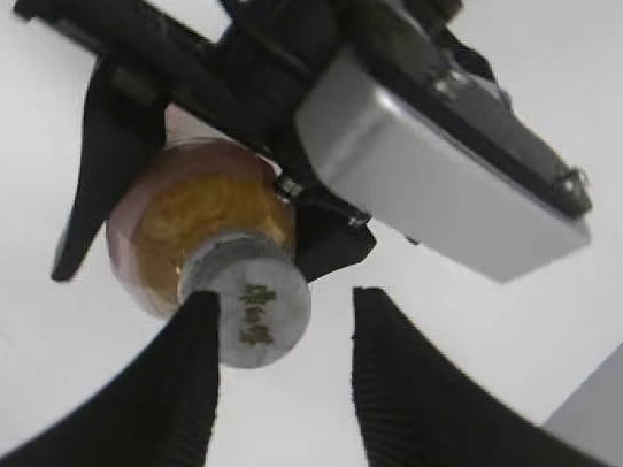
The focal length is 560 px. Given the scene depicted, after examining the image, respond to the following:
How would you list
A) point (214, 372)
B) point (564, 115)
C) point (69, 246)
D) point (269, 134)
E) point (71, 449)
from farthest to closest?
point (564, 115)
point (69, 246)
point (269, 134)
point (214, 372)
point (71, 449)

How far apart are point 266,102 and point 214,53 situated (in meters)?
0.023

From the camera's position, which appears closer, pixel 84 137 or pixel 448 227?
pixel 448 227

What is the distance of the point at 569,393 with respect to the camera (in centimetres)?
52.6

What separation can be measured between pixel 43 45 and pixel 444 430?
11.61 inches

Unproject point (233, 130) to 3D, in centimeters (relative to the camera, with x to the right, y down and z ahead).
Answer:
(-2.4, -3.2, 17.6)

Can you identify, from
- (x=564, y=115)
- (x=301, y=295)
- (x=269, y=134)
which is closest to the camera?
(x=301, y=295)

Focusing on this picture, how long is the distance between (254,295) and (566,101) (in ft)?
1.171

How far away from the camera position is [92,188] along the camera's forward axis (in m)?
0.175

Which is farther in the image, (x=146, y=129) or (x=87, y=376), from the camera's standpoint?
(x=87, y=376)

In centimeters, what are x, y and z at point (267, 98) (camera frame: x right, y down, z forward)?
(-1.3, -3.9, 16.0)

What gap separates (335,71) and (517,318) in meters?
0.414

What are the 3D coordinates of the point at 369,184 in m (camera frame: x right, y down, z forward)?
(0.012, -0.010, 0.113)

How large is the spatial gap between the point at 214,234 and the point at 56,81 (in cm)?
19.5

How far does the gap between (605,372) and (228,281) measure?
1.619 feet

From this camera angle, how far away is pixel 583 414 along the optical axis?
0.528m

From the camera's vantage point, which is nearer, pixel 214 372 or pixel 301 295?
pixel 214 372

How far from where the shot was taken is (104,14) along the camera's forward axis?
0.151m

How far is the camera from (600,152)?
1.447 feet

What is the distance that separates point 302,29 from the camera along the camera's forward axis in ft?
0.497

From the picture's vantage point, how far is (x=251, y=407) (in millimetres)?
417

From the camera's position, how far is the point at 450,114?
107 mm

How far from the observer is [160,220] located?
17.1 cm
